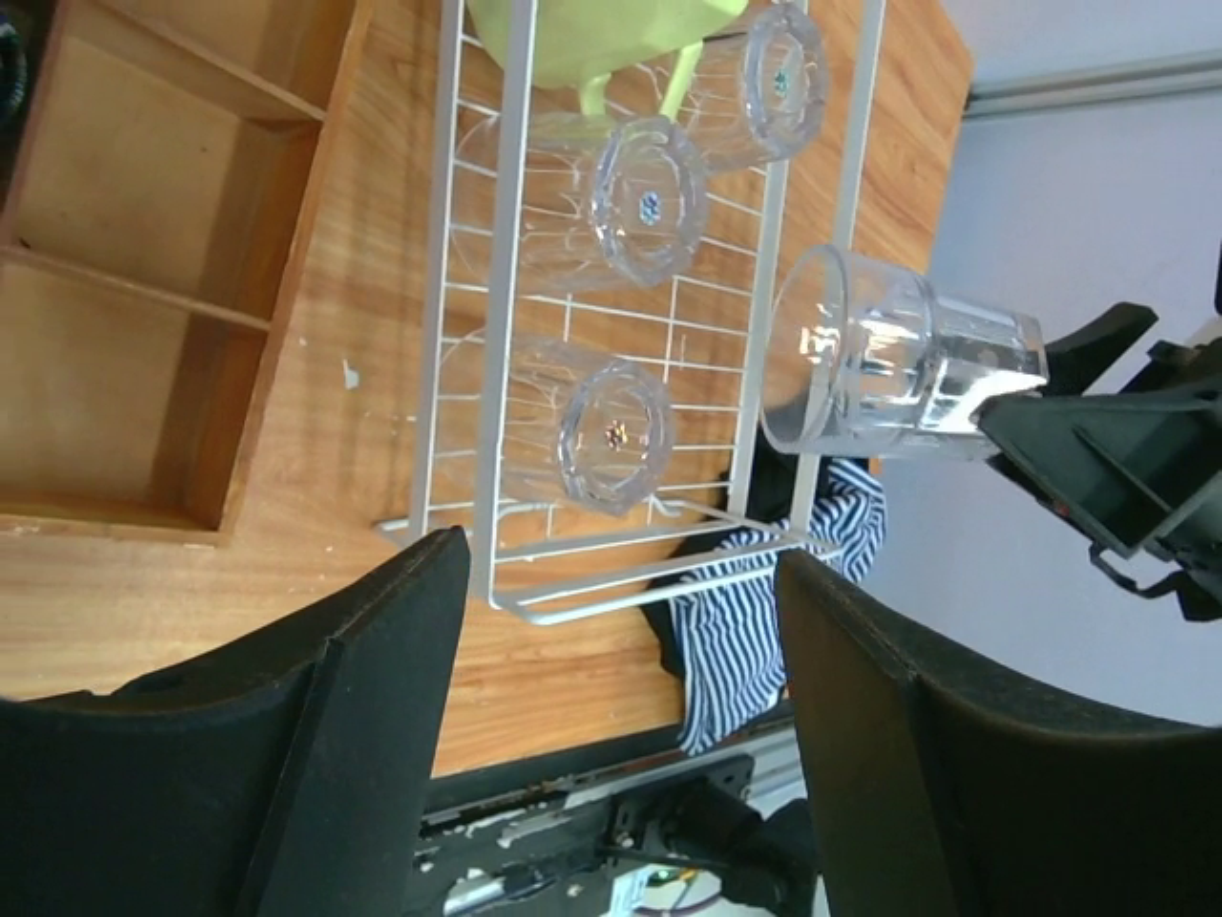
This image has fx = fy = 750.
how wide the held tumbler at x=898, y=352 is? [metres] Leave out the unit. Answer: 0.070
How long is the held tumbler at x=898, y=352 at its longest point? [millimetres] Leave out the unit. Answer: 106
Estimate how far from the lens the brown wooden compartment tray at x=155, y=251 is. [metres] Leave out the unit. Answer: 0.290
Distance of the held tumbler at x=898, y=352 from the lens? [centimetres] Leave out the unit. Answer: 26.6
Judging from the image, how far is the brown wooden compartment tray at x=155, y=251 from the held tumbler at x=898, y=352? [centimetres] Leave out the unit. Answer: 28.6
